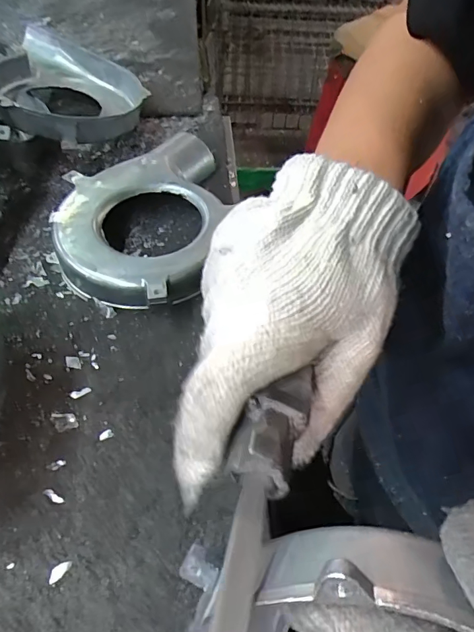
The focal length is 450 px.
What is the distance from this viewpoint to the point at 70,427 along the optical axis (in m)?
0.28

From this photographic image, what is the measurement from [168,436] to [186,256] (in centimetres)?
13.5

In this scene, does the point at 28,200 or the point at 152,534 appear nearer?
the point at 152,534

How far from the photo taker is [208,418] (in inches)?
6.27

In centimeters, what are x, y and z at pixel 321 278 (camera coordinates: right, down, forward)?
(3.3, -1.5, 17.4)

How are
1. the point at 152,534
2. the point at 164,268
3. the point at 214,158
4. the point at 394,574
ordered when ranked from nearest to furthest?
the point at 394,574, the point at 152,534, the point at 164,268, the point at 214,158

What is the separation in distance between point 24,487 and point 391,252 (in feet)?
0.78

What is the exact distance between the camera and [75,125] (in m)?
0.40

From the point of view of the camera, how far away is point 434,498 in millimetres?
245

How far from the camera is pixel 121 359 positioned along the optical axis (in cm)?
31.5

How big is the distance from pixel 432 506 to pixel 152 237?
0.29m

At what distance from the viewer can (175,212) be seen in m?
0.41

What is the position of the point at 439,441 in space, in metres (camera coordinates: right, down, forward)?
(0.110, 0.068, 0.241)

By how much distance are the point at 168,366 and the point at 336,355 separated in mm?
156

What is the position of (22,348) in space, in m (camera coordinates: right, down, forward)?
(-0.153, 0.023, 0.317)

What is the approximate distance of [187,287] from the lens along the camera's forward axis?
339 mm

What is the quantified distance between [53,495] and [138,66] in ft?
1.64

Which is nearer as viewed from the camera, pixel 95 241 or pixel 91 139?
pixel 95 241

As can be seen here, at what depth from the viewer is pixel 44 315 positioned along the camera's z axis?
335mm

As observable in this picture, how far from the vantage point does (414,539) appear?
0.429 feet

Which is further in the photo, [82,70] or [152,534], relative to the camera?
[82,70]

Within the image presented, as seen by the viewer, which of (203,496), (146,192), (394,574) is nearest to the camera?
(394,574)

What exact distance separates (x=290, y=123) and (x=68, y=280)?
4.706 feet
